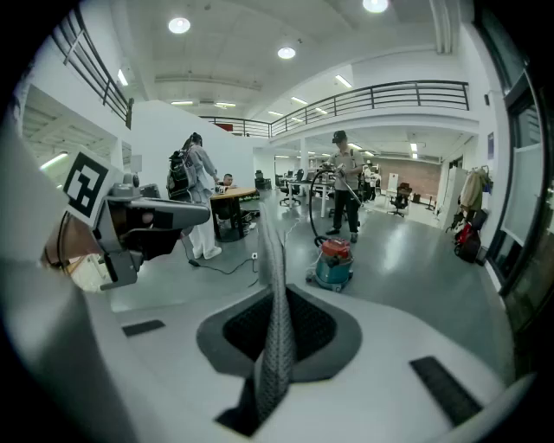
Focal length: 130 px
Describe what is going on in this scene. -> This is a wide fisheye view of a large indoor workspace with a shiny grey floor, white walls and a railed upper level. One person in a cap is holding the hose of a machine on the floor, while another wearing a backpack stands by a table. More people, desks and chairs can be seen further back.
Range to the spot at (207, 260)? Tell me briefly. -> The spot at (207, 260) sits 1.6 meters from the camera.
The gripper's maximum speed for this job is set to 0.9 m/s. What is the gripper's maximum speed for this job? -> The gripper's maximum speed is 0.9 m/s.
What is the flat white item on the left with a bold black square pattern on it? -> It is a printed square visual marker, like those used for camera tracking.
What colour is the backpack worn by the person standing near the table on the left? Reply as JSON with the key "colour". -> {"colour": "black"}
